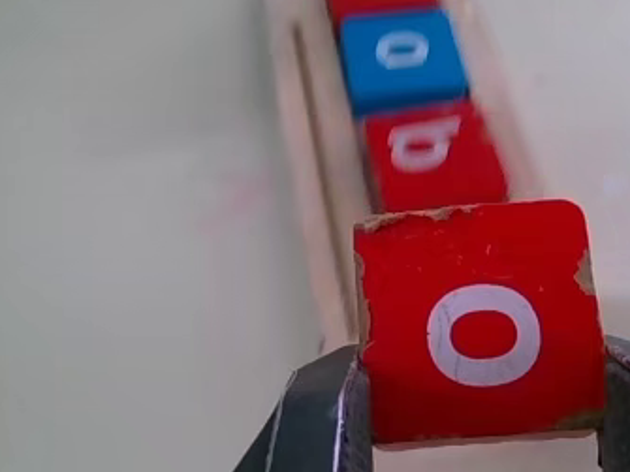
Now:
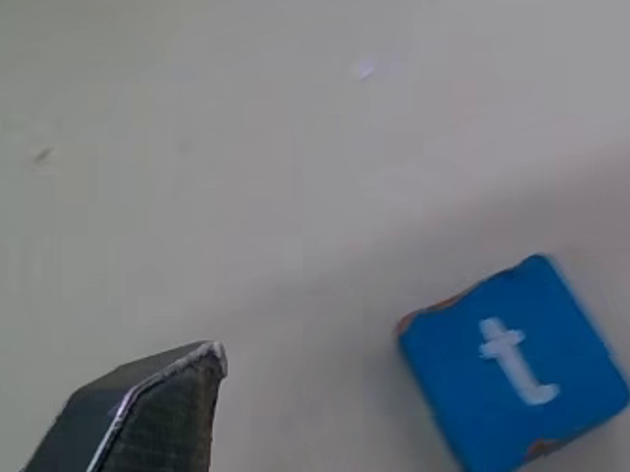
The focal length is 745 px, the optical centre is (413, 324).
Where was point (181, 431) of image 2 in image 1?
on the gripper
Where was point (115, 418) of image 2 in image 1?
on the gripper
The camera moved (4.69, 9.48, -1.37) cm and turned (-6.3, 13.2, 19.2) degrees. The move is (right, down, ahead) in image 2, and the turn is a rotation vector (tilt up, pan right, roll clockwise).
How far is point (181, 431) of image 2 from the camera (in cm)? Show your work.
Same point in image 1: it moves with the camera, so can't triangulate
Estimated depth ≈ 8.4 cm
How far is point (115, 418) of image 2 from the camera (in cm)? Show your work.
Same point in image 1: it moves with the camera, so can't triangulate
Estimated depth ≈ 7.1 cm
